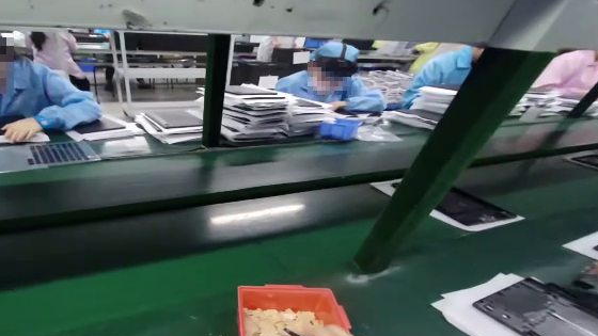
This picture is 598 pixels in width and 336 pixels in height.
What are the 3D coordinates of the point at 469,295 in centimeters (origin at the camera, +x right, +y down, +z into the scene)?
(25.9, 26.1, 55.6)

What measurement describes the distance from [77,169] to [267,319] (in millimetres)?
751

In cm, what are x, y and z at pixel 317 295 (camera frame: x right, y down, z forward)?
(2.7, 21.9, 42.9)

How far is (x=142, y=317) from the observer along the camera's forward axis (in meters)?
0.374

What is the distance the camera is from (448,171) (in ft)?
1.513

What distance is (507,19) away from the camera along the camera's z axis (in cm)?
40.3

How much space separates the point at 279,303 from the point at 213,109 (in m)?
0.744

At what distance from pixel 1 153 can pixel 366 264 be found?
1009 mm

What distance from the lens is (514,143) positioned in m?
2.309

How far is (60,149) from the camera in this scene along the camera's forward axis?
91.1 cm

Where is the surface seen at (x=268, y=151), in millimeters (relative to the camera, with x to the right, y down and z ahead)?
(-118, -79, 1283)

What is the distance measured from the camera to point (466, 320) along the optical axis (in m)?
0.492

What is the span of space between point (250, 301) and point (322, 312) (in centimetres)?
10.4

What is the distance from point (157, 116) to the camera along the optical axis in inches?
46.55

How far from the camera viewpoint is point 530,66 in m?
0.401

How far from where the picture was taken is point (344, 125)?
4.476 ft
